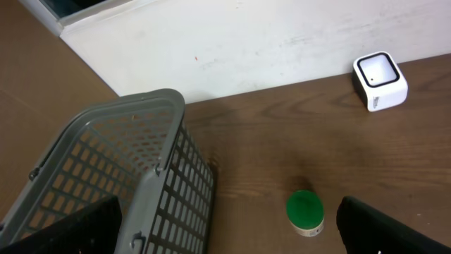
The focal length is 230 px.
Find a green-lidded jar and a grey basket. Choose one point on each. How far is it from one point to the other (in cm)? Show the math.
Green-lidded jar: pixel (304, 204), depth ≈ 41.6 cm
Grey basket: pixel (124, 154), depth ≈ 58.1 cm
Difference across the image ≈ 41.0 cm
Depth difference = 58.1 - 41.6 = 16.5 cm
Total distance = √(difference across the image² + depth difference²) = √(41.0² + 16.5²) = 44.2 cm
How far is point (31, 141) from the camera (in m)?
0.539
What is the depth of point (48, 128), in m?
0.580
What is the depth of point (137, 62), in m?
0.704
